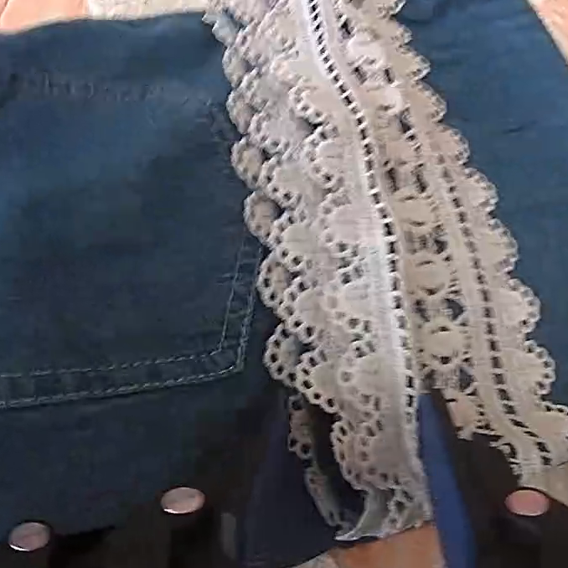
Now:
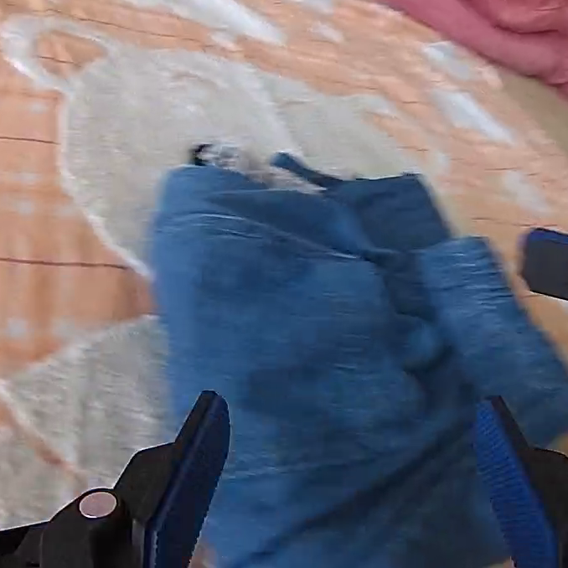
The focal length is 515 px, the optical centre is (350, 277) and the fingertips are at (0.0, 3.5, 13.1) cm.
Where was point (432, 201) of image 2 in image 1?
[532, 10]
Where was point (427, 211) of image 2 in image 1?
[526, 19]
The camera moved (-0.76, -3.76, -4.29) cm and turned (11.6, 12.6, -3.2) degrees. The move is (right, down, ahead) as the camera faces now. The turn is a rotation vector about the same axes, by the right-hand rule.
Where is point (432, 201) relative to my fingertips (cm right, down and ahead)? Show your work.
In image 1: (532, 10)
Lens distortion: too large to triangulate
Depth by eye ≈ 31.7 cm
Right of the camera = (x - centre x) · depth / focal length = (432 - 350) · 31.7 / 515 = 5.0 cm
Down from the camera = (y - centre y) · depth / focal length = (201 - 277) · 31.7 / 515 = -4.7 cm
Offset = (right, down, depth) - fingertips = (5.0, -4.7, 31.7) - (0.0, 3.5, 13.1) = (5.0, -8.2, 18.6) cm
Between the fingers? no
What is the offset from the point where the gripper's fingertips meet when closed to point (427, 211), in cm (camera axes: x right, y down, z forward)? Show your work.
In image 1: (526, 19)
Lens distortion: too large to triangulate
Depth by eye ≈ 30.9 cm
Right of the camera = (x - centre x) · depth / focal length = (427 - 350) · 30.9 / 515 = 4.6 cm
Down from the camera = (y - centre y) · depth / focal length = (211 - 277) · 30.9 / 515 = -4.0 cm
Offset = (right, down, depth) - fingertips = (4.6, -4.0, 30.9) - (0.0, 3.5, 13.1) = (4.6, -7.5, 17.8) cm
Between the fingers? no
